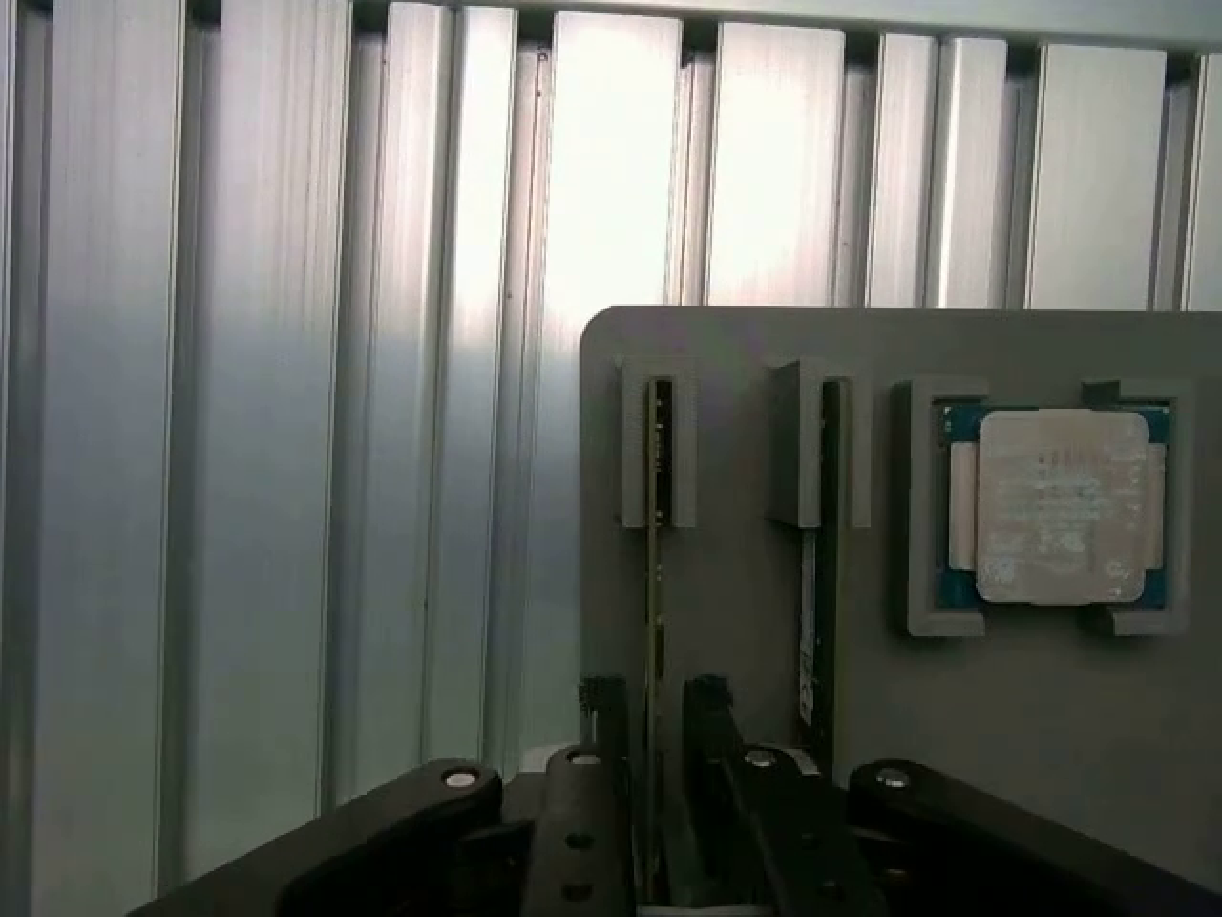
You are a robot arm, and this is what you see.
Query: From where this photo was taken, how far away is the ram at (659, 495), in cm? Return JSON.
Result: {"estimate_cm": 15.7}
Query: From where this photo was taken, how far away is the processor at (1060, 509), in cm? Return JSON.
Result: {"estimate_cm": 16.5}
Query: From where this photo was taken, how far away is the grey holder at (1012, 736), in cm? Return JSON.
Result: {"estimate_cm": 17.8}
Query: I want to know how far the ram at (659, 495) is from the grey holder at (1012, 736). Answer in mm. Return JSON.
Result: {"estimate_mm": 106}
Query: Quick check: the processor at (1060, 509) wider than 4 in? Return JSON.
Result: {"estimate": false}
